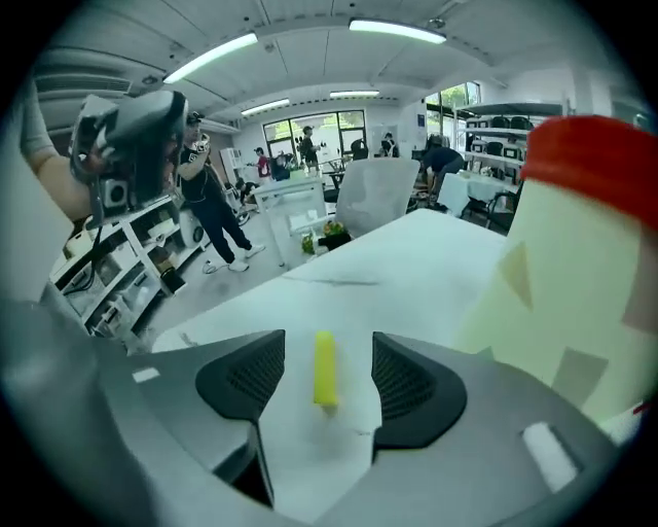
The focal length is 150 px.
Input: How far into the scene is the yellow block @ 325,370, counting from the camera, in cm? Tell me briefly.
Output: Looking through the camera, the yellow block @ 325,370 is about 12 cm away.
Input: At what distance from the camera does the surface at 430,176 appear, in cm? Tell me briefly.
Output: The range from the camera to the surface at 430,176 is 208 cm.
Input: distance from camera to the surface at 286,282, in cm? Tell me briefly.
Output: The distance from the camera to the surface at 286,282 is 25 cm.
